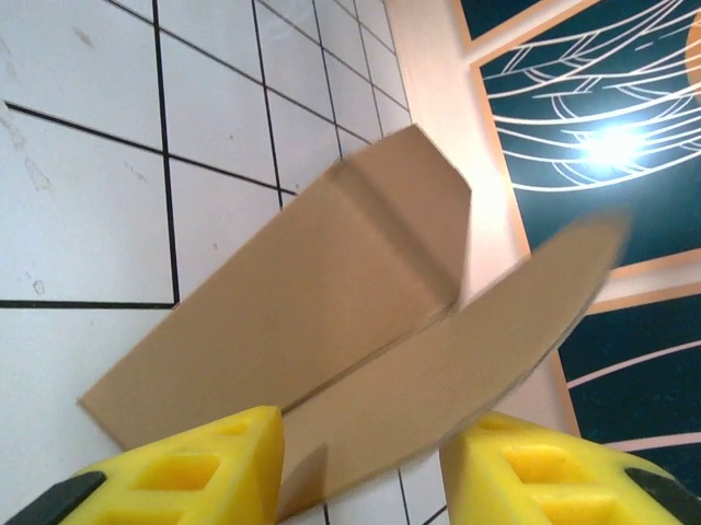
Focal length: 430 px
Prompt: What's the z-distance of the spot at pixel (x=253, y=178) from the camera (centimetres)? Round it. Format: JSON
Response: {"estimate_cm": 34}

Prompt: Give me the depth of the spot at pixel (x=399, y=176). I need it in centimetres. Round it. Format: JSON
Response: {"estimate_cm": 17}

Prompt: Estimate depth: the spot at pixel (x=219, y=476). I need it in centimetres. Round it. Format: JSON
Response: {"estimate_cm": 6}

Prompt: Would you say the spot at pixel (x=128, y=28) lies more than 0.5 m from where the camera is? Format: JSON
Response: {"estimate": false}

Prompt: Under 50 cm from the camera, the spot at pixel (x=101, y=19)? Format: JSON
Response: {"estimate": true}

